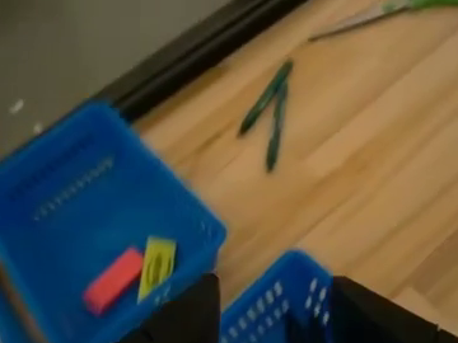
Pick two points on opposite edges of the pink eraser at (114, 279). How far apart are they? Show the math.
Physical size: about 5.0 cm
Edges: (87, 307), (140, 254)
Size in the image = sqrt((140 - 87)^2 + (307 - 254)^2) = 75 px
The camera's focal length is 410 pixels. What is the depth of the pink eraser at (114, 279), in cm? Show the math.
Depth = focal length * physical size / size in the image = 410 * 5.0 / 75 = 27.3 cm
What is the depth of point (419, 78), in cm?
33.9
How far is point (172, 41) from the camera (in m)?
1.671
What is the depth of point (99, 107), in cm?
29.1
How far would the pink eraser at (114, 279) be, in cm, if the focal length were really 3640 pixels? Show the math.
Depth = focal length * physical size / size in the image = 3640 * 5.0 / 75 = 242.7 cm
